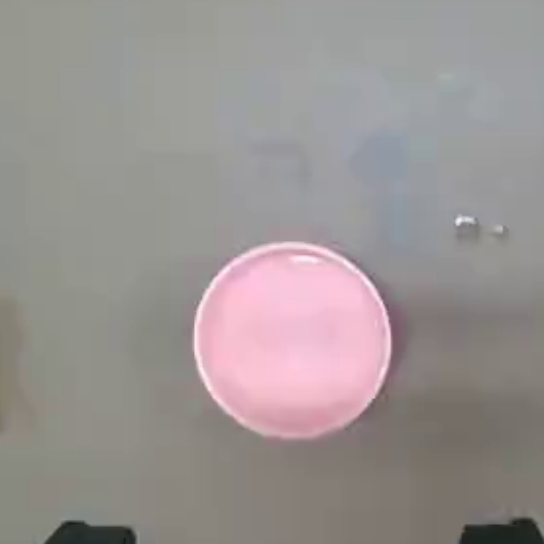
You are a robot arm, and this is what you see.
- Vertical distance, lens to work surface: 0.56 meters
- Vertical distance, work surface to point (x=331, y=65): 0.00 meters
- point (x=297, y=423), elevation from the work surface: 0.04 meters
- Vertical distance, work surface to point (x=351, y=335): 0.02 meters
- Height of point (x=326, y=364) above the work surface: 0.02 meters
